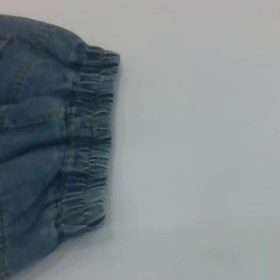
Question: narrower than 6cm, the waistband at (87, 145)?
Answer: Yes

